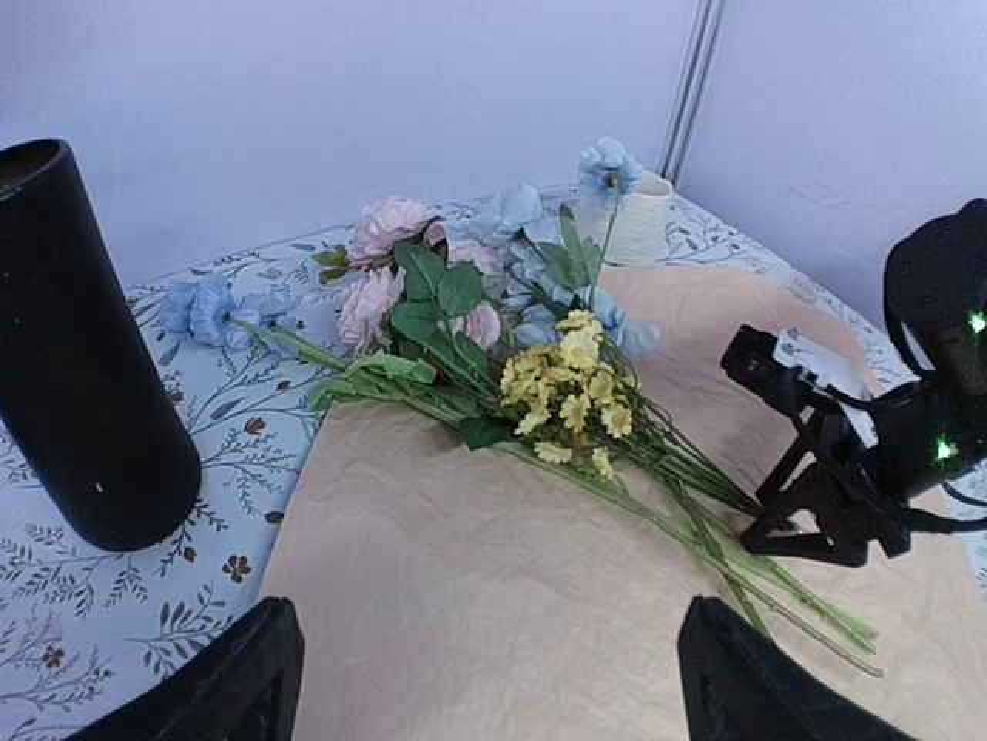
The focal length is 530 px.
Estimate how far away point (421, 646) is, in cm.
23.8
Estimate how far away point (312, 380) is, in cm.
36.9
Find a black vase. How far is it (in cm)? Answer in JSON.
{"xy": [87, 412], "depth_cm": 18.5}
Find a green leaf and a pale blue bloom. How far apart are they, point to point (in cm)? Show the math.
Green leaf: pixel (460, 286), depth ≈ 35.7 cm
Pale blue bloom: pixel (611, 173), depth ≈ 43.1 cm
Difference across the image ≈ 17.0 cm
Depth difference = 43.1 - 35.7 = 7.4 cm
Total distance = sqrt(difference across the image^2 + depth difference^2) = sqrt(17.0^2 + 7.4^2) = 18.5 cm
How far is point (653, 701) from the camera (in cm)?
22.5
